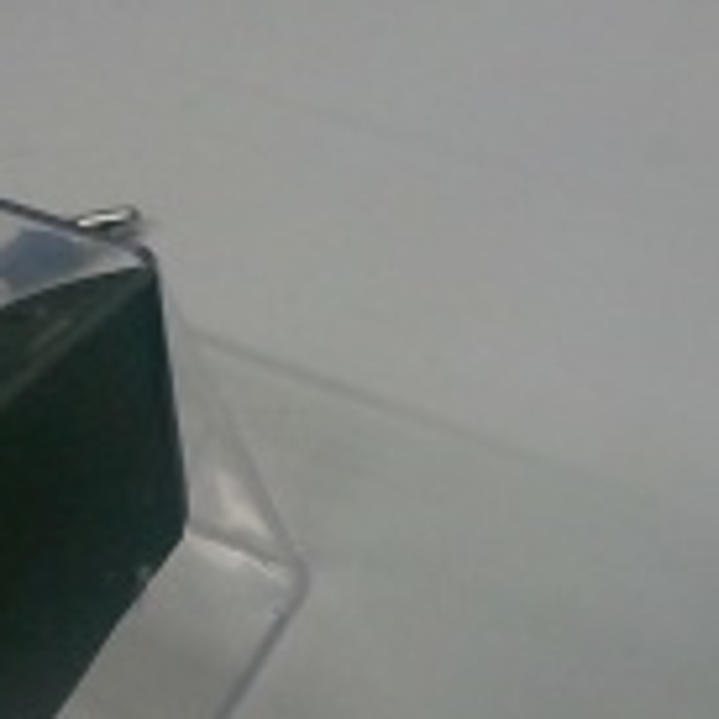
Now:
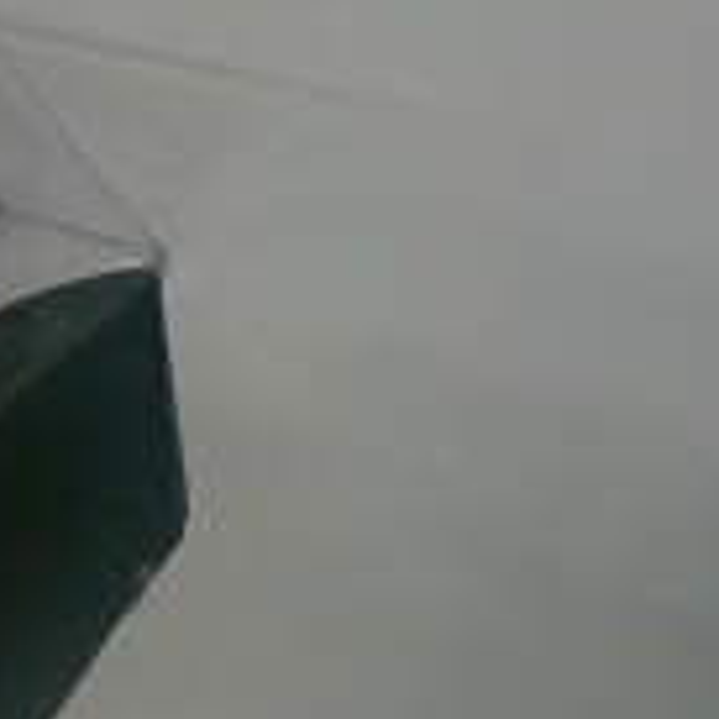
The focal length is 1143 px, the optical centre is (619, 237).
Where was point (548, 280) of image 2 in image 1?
[645, 632]
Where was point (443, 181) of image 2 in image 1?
[554, 526]
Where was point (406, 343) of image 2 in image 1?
[523, 679]
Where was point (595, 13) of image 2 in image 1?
[684, 381]
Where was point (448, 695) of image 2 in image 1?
out of view
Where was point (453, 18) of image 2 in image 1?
[562, 369]
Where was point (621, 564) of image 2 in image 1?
out of view
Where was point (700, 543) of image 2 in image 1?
out of view
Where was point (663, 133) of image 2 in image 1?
out of view
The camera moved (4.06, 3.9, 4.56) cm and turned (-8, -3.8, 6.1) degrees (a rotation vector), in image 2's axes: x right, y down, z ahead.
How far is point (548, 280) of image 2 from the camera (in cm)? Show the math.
Match in image 1: (645, 632)
Lens distortion: small
With the camera's turn undone = (645, 632) rotated by (8, 3.8, -6.1) degrees = (751, 453)
Shift in x = 751 - 548 = 203 px
Pixels from centre = 751 - 619 = 132 px
Depth = (focal length × move right - pixels from centre × move ahead) / shift = (1143 × 4.06 - 132 × 4.56) / 203 = (4640.58 - 601.92) / 203 = 4038.66 / 203 = 19.9 cm
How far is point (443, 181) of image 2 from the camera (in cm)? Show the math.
Match in image 1: (554, 526)
Lens distortion: small
With the camera's turn undone = (554, 526) rotated by (8, 3.8, -6.1) degrees = (652, 362)
Shift in x = 652 - 443 = 209 px
Pixels from centre = 652 - 619 = 33 px
Depth = (focal length × move right - pixels from centre × move ahead) / shift = (1143 × 4.06 - 33 × 4.56) / 209 = (4640.58 - 150.48) / 209 = 4490.1 / 209 = 21.5 cm
